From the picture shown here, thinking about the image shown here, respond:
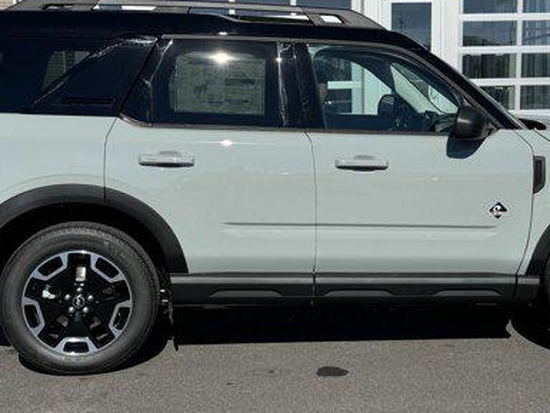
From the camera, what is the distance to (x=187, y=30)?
14.5 feet

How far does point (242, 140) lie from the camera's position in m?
4.32

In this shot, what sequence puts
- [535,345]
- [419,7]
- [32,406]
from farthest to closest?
[419,7] → [535,345] → [32,406]

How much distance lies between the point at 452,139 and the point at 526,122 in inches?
25.7

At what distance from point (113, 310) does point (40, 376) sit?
0.55m

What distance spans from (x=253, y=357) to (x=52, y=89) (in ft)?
6.05

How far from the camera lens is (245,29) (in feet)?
14.7

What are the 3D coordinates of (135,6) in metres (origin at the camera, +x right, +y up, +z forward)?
(-0.78, 1.12, 4.65)

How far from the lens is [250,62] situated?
4.45m

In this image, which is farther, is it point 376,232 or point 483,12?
point 483,12

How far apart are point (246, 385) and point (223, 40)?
6.00 ft

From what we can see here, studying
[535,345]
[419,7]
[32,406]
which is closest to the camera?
[32,406]

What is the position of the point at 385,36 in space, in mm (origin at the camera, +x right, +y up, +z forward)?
(608, 939, 4539)

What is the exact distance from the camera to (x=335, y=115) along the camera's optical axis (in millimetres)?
4460

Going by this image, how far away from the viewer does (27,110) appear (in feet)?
14.2

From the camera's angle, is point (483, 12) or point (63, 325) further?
point (483, 12)

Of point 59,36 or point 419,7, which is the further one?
point 419,7

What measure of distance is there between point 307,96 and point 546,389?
1967 millimetres

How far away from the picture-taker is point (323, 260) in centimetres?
440

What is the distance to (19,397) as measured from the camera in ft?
13.8

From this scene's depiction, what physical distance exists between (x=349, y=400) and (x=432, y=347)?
38.2 inches

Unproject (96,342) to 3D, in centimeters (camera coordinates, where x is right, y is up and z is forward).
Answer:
(-95, -73, 446)

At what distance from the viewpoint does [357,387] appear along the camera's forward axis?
423 centimetres
